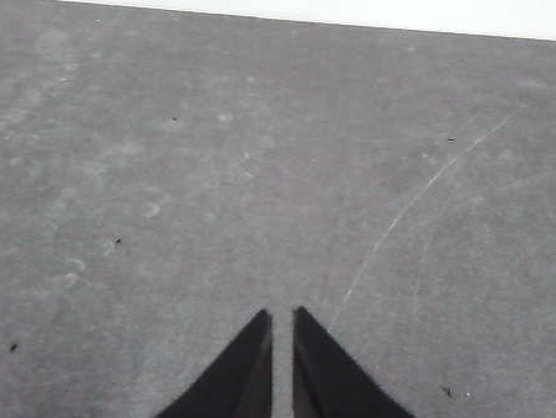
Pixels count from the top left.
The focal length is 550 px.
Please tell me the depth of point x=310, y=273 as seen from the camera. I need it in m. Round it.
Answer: 0.31
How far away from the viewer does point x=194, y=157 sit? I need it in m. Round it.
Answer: 0.40
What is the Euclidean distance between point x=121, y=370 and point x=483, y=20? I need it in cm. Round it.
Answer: 60
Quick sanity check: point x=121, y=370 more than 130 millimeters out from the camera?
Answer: yes
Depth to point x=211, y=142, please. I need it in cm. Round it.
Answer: 42
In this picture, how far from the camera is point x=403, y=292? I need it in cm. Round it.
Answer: 30
